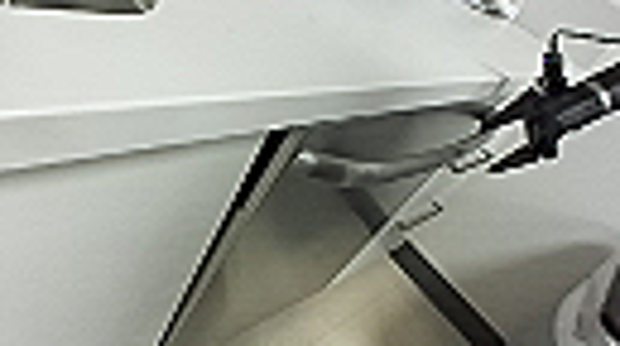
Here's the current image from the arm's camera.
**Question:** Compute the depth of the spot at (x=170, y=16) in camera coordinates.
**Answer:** ~36.7 centimetres

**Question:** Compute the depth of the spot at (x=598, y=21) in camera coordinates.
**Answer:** ~116.2 centimetres

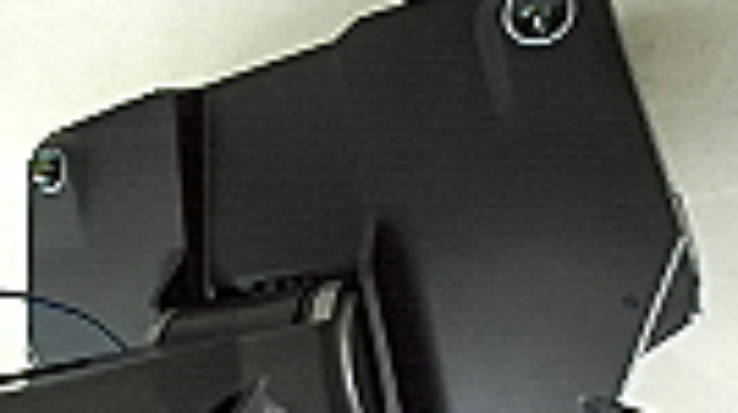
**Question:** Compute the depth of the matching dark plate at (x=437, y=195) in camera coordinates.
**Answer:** ~41.2 centimetres

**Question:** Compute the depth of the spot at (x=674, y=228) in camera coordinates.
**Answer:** ~36.6 centimetres

